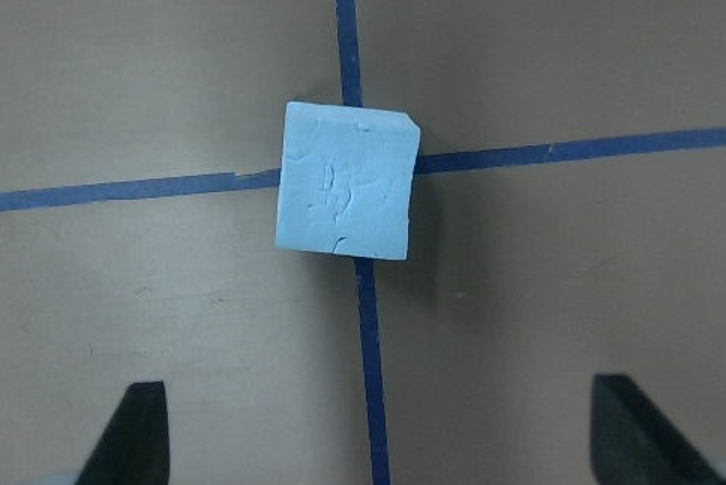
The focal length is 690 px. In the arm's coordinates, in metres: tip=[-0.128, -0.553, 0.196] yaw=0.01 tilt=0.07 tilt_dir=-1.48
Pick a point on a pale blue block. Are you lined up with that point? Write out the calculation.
Pale blue block: at (348, 156)
Spot straight below the gripper: (345, 211)
Gap right in the image ~ 0.001 m
Gap up in the image ~ 0.025 m
Image right, in the arm's axes = (cos(yaw), sin(yaw)) = (cos(0.01), sin(0.01)) = (1.000, 0.010)
Image up, in the arm's axes = (-sin(yaw), cos(yaw)) = (-0.010, 1.000)
Move = gap right * image right + gap up * image up = 0.001 * (1.000, 0.010) + 0.025 * (-0.010, 1.000) = (0.001, 0.025) m
Goal = tip + move = (-0.128, -0.553) + (0.001, 0.025) = (-0.127, -0.528) m
Length of the move = sqrt(0.001**2 + 0.025**2) = 0.025 m
Lined up (within 0.02 m)? 0.025 >= 0.02, so no
